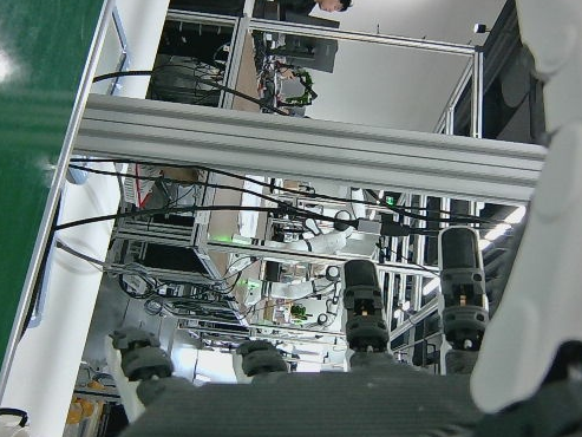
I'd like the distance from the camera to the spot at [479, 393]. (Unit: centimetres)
roughly 15.4 cm
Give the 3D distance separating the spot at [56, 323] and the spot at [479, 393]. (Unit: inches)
roughly 40.7 in
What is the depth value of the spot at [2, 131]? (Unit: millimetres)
roughly 332 mm
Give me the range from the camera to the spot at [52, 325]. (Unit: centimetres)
roughly 103.3 cm
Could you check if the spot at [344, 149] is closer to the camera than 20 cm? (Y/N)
N
